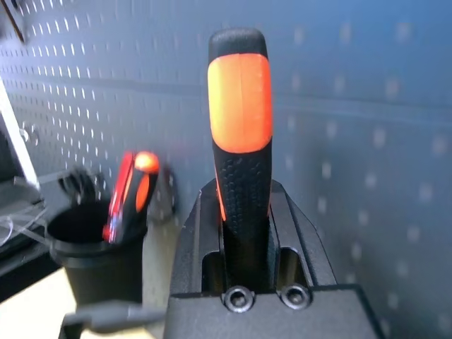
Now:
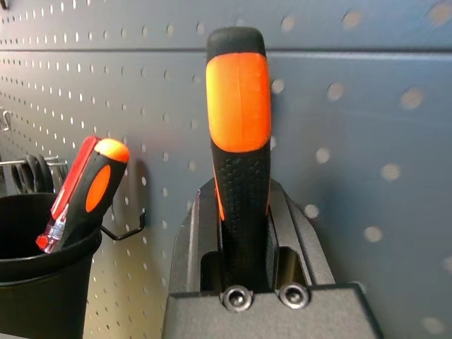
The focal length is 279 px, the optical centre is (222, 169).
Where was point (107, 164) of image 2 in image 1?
[146, 175]
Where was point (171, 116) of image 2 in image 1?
[187, 134]
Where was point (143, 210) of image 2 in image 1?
[173, 204]
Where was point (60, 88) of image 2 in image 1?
[87, 110]
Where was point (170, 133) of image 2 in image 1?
[188, 145]
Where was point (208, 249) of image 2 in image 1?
on the gripper
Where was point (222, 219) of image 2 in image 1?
on the gripper
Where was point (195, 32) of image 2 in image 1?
[198, 77]
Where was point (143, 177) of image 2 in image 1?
[170, 177]
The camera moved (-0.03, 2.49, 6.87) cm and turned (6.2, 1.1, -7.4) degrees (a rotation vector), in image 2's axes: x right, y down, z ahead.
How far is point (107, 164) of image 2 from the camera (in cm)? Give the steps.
In image 1: (146, 175)
Lens distortion: small
With the camera's turn undone = (146, 175) rotated by (-6.2, -1.1, 7.4) degrees = (138, 195)
Parallax in x = 138 - 107 = 31 px
Pixels from centre = 138 - 222 = -84 px
Depth = (focal length * move right - pixels from centre * move ahead) / parallax = (279 * (-0.03) - (-84) * 6.87) / 31 = (-8.37 - (-577.08)) / 31 = 568.71 / 31 = 18.3 cm
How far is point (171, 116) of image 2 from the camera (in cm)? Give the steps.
In image 1: (187, 134)
Lens distortion: small
With the camera's turn undone = (187, 134) rotated by (-6.2, -1.1, 7.4) degrees = (185, 160)
Parallax in y = 160 - 116 = 44 px
Pixels from centre = 160 - 169 = -9 px
Depth = (focal length * move down - pixels from centre * move ahead) / parallax = (279 * 2.49 - (-9) * 6.87) / 44 = (694.71 - (-61.83)) / 44 = 756.54 / 44 = 17.2 cm
